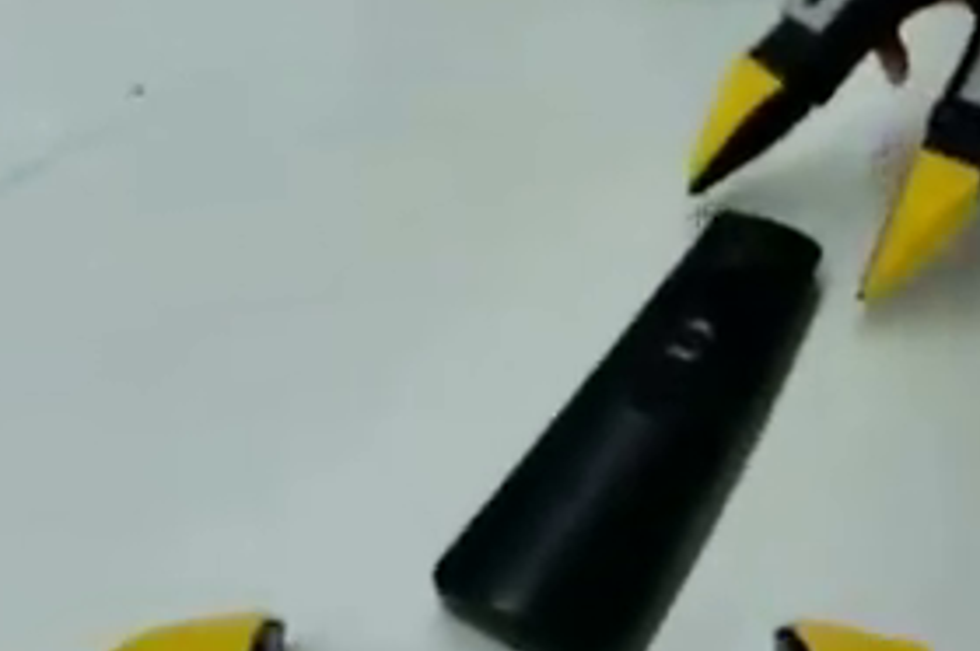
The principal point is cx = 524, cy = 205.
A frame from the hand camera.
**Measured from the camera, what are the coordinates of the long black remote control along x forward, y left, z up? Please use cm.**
13.3, -0.7, -5.7

